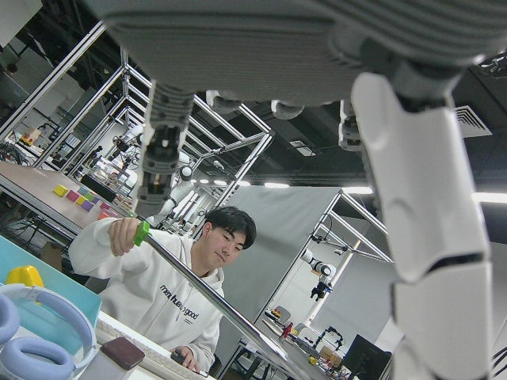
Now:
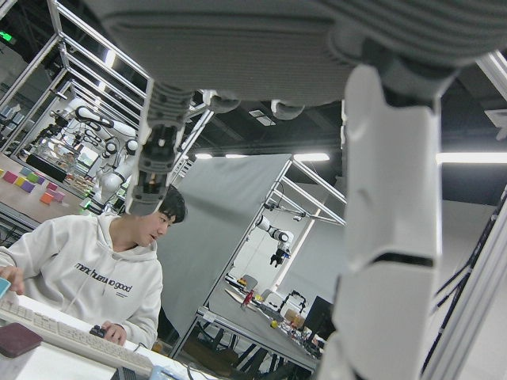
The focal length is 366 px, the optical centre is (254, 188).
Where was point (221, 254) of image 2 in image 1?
[266, 283]
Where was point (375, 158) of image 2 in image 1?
moved
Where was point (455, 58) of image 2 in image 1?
on the gripper
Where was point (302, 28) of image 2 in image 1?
on the gripper
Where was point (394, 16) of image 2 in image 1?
on the gripper
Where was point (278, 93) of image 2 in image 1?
on the gripper
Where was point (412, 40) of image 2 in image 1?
on the gripper
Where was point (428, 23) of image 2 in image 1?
on the gripper
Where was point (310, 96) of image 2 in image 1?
on the gripper
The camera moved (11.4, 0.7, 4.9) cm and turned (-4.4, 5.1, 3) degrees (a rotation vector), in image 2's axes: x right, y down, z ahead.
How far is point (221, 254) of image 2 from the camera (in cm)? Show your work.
Match in image 1: (266, 283)
Lens distortion: small
With the camera's turn undone = (266, 283) rotated by (4.4, -5.1, -3) degrees = (238, 254)
Parallax in x = 238 - 221 = 17 px
Pixels from centre = 238 - 254 = -16 px
Depth = (focal length * move right - pixels from centre * move ahead) / parallax = (366 * 11.4 - (-16) * 4.9) / 17 = (4172.4 - (-78.4)) / 17 = 4250.8 / 17 = 250.0 cm
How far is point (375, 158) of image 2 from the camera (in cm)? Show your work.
Match in image 1: it moved, so can't triangulate
Depth by eye ≈ 8.3 cm
